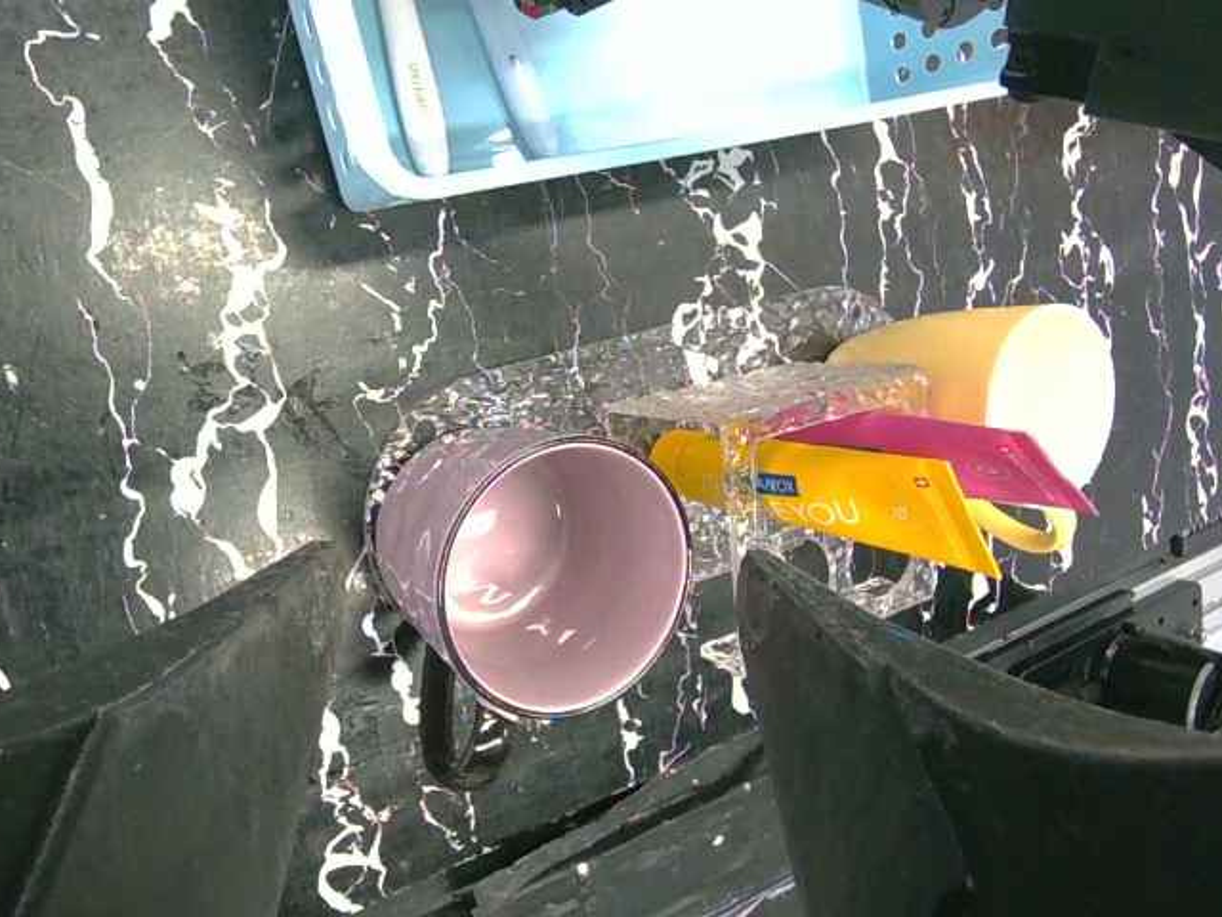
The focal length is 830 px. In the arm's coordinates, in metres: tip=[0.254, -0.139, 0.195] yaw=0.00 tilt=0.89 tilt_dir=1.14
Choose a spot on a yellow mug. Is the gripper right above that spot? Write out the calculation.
Yellow mug: pixel (1018, 363)
Where the gripper would land: (325, 474)
Offset right in the picture ≈ 0.238 m
Offset up in the picture ≈ 0.041 m
Picture right, in the arm's axes = (cos(yaw), sin(yaw)) = (cos(0.00), sin(0.00)) = (1.000, 0.000)
Picture up, in the arm's axes = (-sin(yaw), cos(yaw)) = (0.000, 1.000)
Move = offset right × picture right + offset up × picture up = 0.238 × (1.000, 0.000) + 0.041 × (0.000, 1.000) = (0.238, 0.041) m
Goal = tip + move = (0.254, -0.139) + (0.238, 0.041) = (0.492, -0.098) m
Distance to move = √(0.238² + 0.041²) = 0.242 m
Lined up (within 0.02 m)? 0.242 ≥ 0.02, so no
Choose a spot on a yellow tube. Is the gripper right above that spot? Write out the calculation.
Yellow tube: pixel (877, 497)
Where the gripper would land: (325, 474)
Offset right in the picture ≈ 0.142 m
Offset up in the picture ≈ -0.002 m
Picture right, in the arm's axes = (cos(yaw), sin(yaw)) = (cos(0.00), sin(0.00)) = (1.000, 0.000)
Picture up, in the arm's axes = (-sin(yaw), cos(yaw)) = (0.000, 1.000)
Move = offset right × picture right + offset up × picture up = 0.142 × (1.000, 0.000) + (-0.002) × (0.000, 1.000) = (0.142, -0.002) m
Goal = tip + move = (0.254, -0.139) + (0.142, -0.002) = (0.396, -0.141) m
Distance to move = √(0.142² + (-0.002)²) = 0.142 m
Lined up (within 0.02 m)? 0.142 ≥ 0.02, so no
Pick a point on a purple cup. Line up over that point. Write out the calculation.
Purple cup: pixel (527, 524)
Where the gripper would land: (325, 474)
Offset right in the picture ≈ 0.074 m
Offset up in the picture ≈ -0.022 m
Picture right, in the arm's axes = (cos(yaw), sin(yaw)) = (cos(0.00), sin(0.00)) = (1.000, 0.000)
Picture up, in the arm's axes = (-sin(yaw), cos(yaw)) = (0.000, 1.000)
Move = offset right × picture right + offset up × picture up = 0.074 × (1.000, 0.000) + (-0.022) × (0.000, 1.000) = (0.074, -0.022) m
Goal = tip + move = (0.254, -0.139) + (0.074, -0.022) = (0.328, -0.161) m
Distance to move = √(0.074² + (-0.022)²) = 0.077 m
Lined up already (within 0.02 m)? 0.077 ≥ 0.02, so no
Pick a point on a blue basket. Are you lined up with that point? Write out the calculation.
Blue basket: pixel (669, 85)
Where the gripper would land: (325, 474)
Offset right in the picture ≈ 0.146 m
Offset up in the picture ≈ 0.161 m
Picture right, in the arm's axes = (cos(yaw), sin(yaw)) = (cos(0.00), sin(0.00)) = (1.000, 0.000)
Picture up, in the arm's axes = (-sin(yaw), cos(yaw)) = (0.000, 1.000)
Move = offset right × picture right + offset up × picture up = 0.146 × (1.000, 0.000) + 0.161 × (0.000, 1.000) = (0.146, 0.161) m
Goal = tip + move = (0.254, -0.139) + (0.146, 0.161) = (0.400, 0.022) m
Distance to move = √(0.146² + 0.161²) = 0.217 m
Lined up (within 0.02 m)? 0.217 ≥ 0.02, so no
